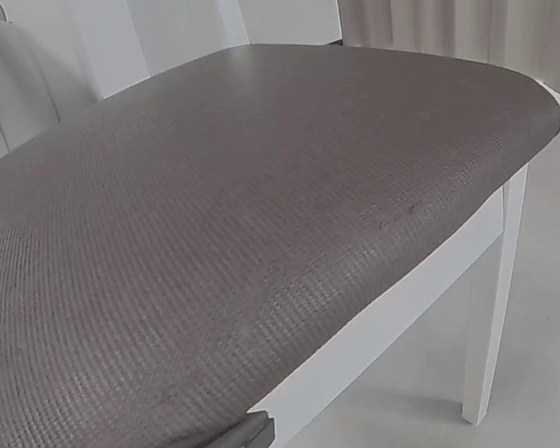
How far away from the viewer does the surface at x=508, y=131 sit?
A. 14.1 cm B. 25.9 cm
A.
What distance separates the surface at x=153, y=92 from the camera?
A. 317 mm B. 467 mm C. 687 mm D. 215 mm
A.
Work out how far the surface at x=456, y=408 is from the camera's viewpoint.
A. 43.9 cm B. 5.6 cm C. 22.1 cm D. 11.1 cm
A.
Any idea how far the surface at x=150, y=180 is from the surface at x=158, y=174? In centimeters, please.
0.5 cm
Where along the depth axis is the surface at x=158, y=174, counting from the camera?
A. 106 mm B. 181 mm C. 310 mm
B.
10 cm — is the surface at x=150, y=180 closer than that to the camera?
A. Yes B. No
B.
